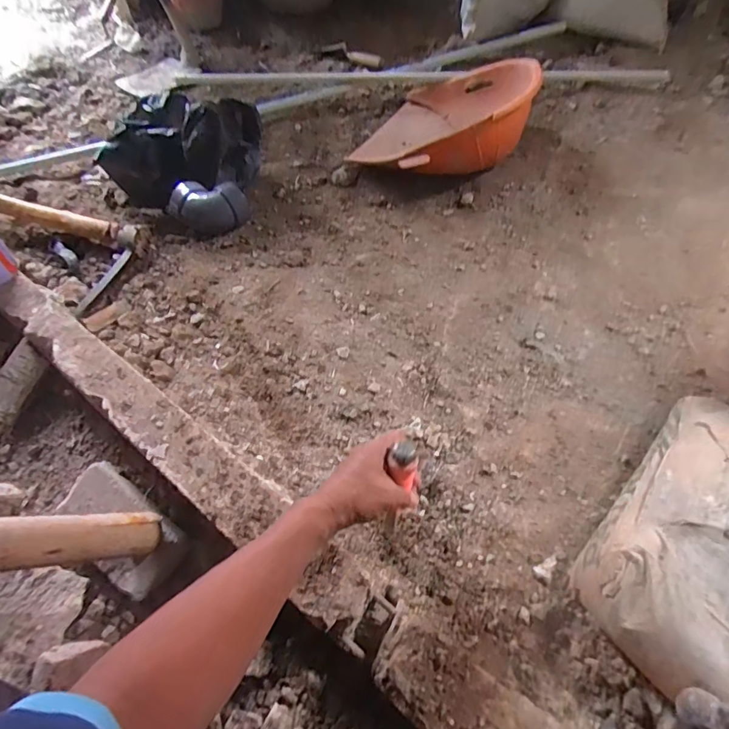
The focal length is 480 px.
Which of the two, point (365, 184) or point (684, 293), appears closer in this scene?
point (684, 293)

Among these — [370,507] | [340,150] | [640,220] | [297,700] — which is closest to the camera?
[370,507]

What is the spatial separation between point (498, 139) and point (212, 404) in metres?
0.76

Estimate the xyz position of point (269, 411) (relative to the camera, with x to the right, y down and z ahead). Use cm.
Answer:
(-15.8, 7.8, 79.8)

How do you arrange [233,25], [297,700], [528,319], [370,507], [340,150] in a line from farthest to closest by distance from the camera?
1. [233,25]
2. [340,150]
3. [528,319]
4. [297,700]
5. [370,507]

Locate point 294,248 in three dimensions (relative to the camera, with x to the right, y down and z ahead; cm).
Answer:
(-14.5, -24.2, 100.5)

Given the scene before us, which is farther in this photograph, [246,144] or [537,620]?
[246,144]

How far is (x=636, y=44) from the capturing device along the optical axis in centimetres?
125.7

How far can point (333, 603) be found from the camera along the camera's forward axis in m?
0.54

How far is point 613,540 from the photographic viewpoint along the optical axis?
1.861 ft

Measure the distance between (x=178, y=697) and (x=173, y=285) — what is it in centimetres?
75.0

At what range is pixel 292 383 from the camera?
819 millimetres

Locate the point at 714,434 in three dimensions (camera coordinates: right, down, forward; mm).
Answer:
(459, 91, 631)

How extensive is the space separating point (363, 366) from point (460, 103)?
760 mm

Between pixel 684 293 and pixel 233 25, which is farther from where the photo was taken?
pixel 233 25

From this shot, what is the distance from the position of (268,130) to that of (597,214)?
2.569 feet

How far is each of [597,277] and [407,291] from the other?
368 millimetres

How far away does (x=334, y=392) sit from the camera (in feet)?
2.62

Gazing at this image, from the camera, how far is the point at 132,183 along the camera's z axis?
3.390 feet

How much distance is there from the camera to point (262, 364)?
83.6 centimetres

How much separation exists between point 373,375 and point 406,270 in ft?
0.81

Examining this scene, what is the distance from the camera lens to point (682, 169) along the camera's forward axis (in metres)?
1.06

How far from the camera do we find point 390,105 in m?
1.24
